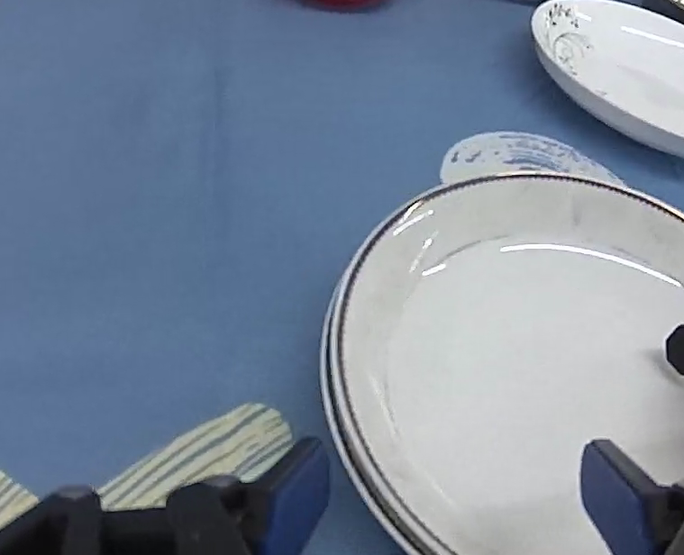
Q1. depth from camera for the table near <125, 159>
(in cm) Roughly is fine.
A1. 30

Q2. depth from camera for the point at <577, 511>
(in cm) Roughly is fine.
A2. 18

Q3. depth from camera for the point at <634, 398>
(in cm) Roughly is fine.
A3. 22

Q4. depth from camera for the point at <141, 241>
(in cm) Roughly is fine.
A4. 27

Q5. depth from camera for the point at <530, 332>
(in cm) Roughly is fine.
A5. 23

